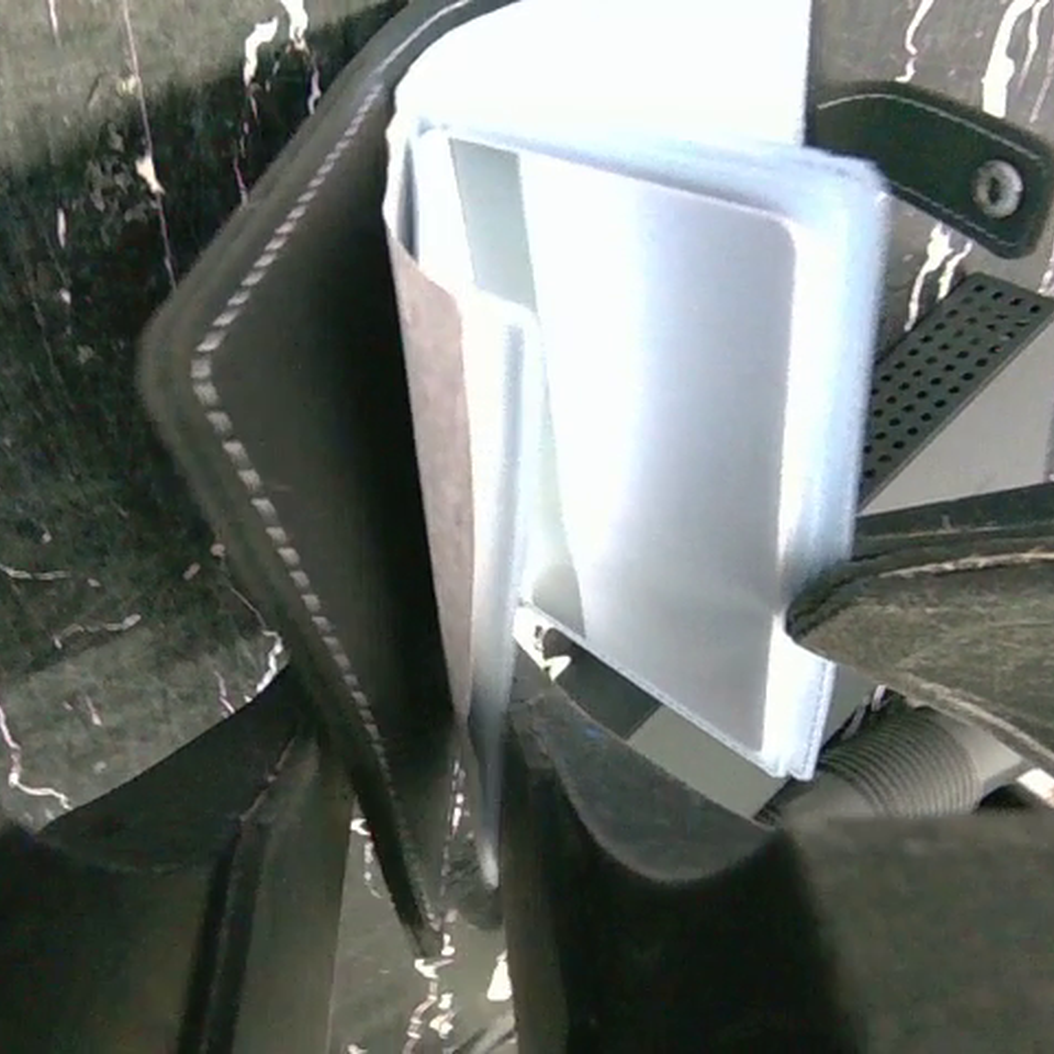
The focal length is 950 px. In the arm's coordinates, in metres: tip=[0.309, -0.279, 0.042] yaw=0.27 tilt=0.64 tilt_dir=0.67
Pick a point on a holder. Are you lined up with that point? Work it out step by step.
Holder: at (277, 440)
Where the gripper would land if lowered vertically: (329, 558)
Offset right in the picture ≈ -0.033 m
Offset up in the picture ≈ 0.062 m
Picture right, in the arm's axes = (cos(yaw), sin(yaw)) = (cos(0.27), sin(0.27)) = (0.964, 0.267)
Picture up, in the arm's axes = (-sin(yaw), cos(yaw)) = (-0.267, 0.964)
Move = offset right · picture right + offset up · picture up = -0.033 · (0.964, 0.267) + 0.062 · (-0.267, 0.964) = (-0.048, 0.051) m
New position = tip + move = (0.309, -0.279) + (-0.048, 0.051) = (0.261, -0.228) m
Distance to move = √((-0.048)² + 0.051²) = 0.070 m
Lined up (within 0.02 m)? 0.070 ≥ 0.02, so no
